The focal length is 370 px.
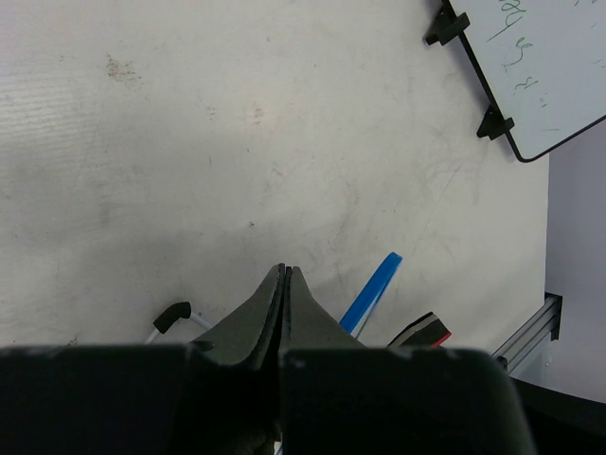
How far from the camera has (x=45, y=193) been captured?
202 mm

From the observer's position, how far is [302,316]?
9.3cm

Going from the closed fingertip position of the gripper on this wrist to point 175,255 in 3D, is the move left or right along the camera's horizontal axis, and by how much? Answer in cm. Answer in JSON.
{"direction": "left", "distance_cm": 8.0}

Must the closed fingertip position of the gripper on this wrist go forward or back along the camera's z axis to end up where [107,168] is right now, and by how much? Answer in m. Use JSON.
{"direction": "forward", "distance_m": 0.069}

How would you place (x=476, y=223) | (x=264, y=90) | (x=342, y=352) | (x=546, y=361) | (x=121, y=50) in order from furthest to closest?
(x=546, y=361) > (x=476, y=223) > (x=264, y=90) > (x=121, y=50) > (x=342, y=352)

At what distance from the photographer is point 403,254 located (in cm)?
40.4

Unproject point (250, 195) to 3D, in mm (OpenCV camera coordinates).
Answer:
(-38, -27, 280)

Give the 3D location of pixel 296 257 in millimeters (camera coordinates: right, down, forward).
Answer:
(-4, 22, 315)

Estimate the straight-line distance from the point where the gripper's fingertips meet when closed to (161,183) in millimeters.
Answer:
132

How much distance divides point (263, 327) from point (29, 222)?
0.18m

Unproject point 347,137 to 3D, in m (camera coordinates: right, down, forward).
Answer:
(0.042, -0.083, 0.330)

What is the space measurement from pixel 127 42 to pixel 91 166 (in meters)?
0.07

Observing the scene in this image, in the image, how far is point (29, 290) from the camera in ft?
0.67

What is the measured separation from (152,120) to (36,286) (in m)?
0.12

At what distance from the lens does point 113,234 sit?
226mm

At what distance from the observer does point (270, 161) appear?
28.6cm

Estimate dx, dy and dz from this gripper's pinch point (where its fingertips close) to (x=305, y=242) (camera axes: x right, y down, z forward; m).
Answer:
(0.009, -0.008, 0.168)

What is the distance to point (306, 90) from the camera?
29.6 cm

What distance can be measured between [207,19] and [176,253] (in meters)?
0.15

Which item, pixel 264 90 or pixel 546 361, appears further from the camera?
pixel 546 361

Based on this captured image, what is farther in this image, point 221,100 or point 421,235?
point 421,235

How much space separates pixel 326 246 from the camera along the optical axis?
333 mm

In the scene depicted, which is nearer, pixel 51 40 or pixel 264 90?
pixel 51 40

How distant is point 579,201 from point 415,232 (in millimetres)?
418

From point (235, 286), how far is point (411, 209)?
216 millimetres

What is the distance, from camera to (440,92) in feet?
1.32

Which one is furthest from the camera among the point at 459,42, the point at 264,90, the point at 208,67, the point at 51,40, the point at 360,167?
the point at 459,42
